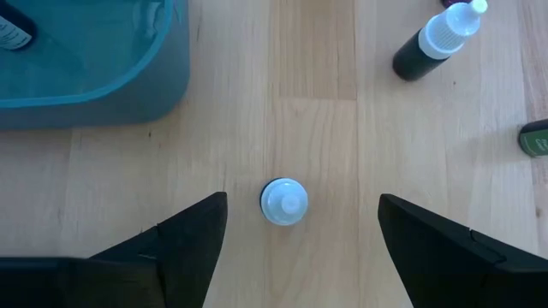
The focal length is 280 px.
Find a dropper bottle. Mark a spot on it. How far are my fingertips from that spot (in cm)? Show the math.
Where the fingertips would meet: pixel (302, 205), depth ≈ 11.0 cm
Dropper bottle: pixel (282, 203), depth ≈ 9.4 cm
Forward = object depth - fingertip depth = 9.4 - 11.0 = -1.6 cm
Right of the fingertips ≈ -0.8 cm
Down from the fingertips ≈ -0.3 cm
Total distance = sqrt(forward^2 + right^2 + down^2) = sqrt((-1.6)^2 + (-0.8)^2 + (-0.3)^2) = 1.8 cm
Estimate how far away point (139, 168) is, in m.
0.13
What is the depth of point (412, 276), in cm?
8.4
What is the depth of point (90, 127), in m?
0.13
